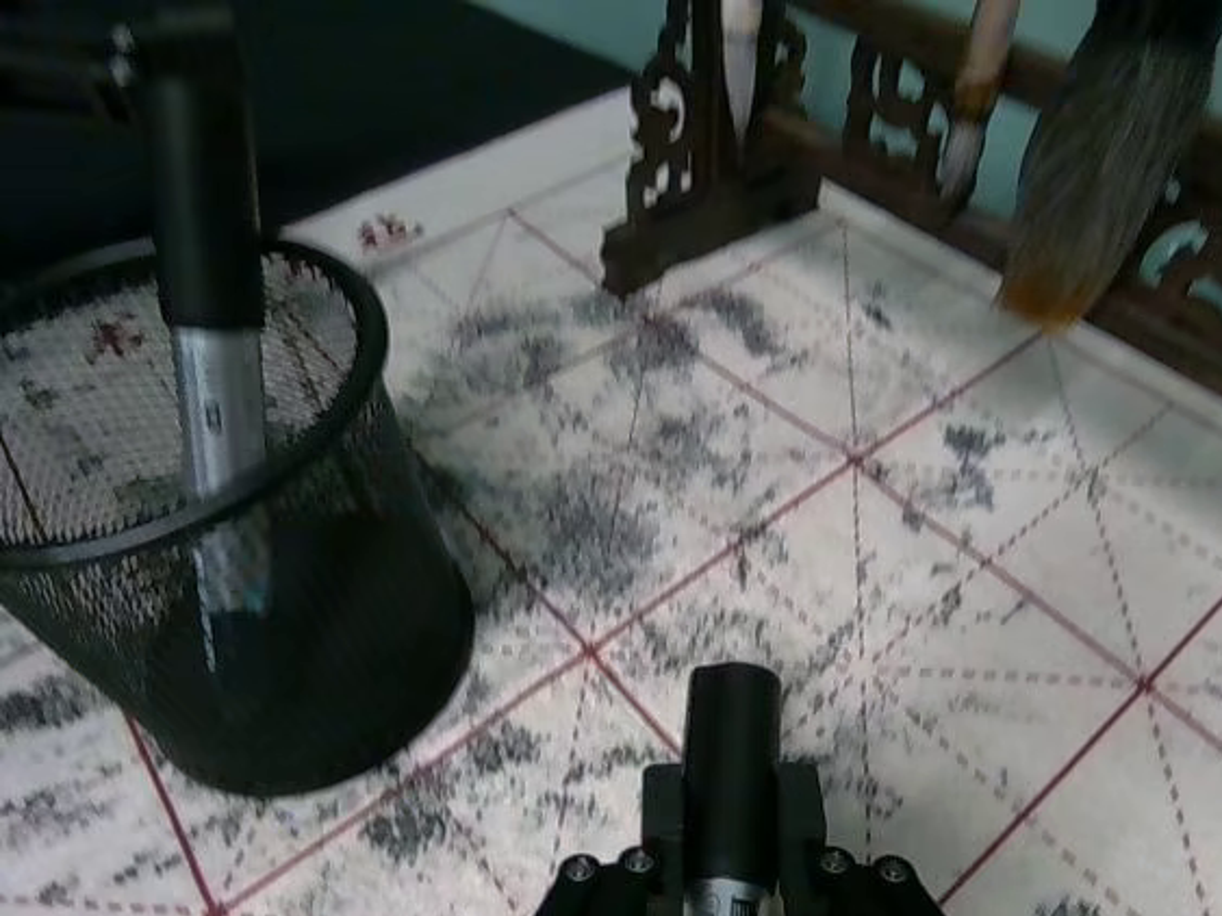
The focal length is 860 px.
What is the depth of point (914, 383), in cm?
28.9
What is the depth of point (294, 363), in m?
0.194
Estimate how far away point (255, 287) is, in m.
0.171
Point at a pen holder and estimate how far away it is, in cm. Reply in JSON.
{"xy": [291, 693], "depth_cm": 17.4}
